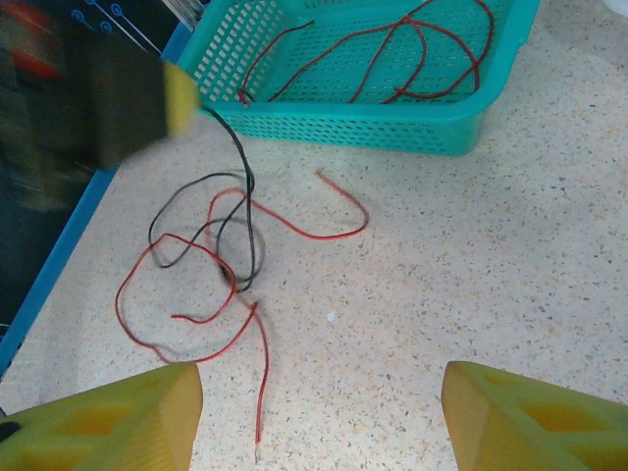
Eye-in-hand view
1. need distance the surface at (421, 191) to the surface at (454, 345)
13.8cm.
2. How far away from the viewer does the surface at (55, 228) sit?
63.3cm.
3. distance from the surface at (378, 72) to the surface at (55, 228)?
56.9cm.
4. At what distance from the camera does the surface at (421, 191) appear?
35.1cm.
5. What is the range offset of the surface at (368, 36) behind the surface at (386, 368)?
14.6cm.
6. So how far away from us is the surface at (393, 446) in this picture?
28.3cm.
